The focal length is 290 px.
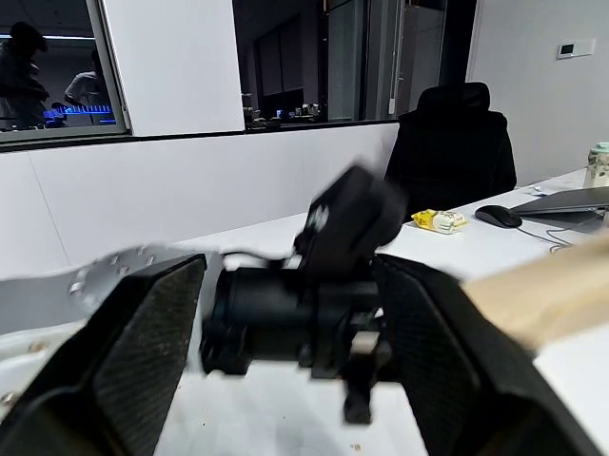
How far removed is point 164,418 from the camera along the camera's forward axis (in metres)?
0.074

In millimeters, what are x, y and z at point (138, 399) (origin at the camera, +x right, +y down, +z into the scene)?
(-35, 34, 64)

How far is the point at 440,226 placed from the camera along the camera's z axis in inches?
26.34

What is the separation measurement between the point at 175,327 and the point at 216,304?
0.276 ft

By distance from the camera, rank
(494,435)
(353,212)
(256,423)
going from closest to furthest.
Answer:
(494,435), (353,212), (256,423)

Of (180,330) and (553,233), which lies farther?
(553,233)

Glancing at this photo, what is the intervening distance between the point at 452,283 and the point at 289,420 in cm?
25.9

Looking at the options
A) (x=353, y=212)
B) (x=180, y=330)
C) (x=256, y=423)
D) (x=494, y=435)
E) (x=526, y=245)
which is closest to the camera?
(x=494, y=435)

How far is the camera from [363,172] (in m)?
0.143

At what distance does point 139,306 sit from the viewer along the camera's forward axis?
0.065 meters

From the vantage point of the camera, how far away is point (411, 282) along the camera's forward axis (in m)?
0.073

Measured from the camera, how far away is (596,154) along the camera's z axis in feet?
3.109

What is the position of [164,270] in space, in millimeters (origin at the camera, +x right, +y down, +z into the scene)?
(-36, 7, 78)

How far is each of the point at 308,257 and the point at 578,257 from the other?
149mm

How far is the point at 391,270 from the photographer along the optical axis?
0.280 feet

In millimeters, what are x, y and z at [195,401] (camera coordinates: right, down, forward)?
(-104, 161, 298)

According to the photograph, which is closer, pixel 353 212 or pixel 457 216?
pixel 353 212

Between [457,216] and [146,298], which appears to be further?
[457,216]

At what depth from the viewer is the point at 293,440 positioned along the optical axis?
256 mm

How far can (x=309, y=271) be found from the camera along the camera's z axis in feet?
0.527

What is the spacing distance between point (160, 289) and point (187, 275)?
0.050 feet

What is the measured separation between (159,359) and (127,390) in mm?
11

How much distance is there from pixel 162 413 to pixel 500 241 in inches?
28.43
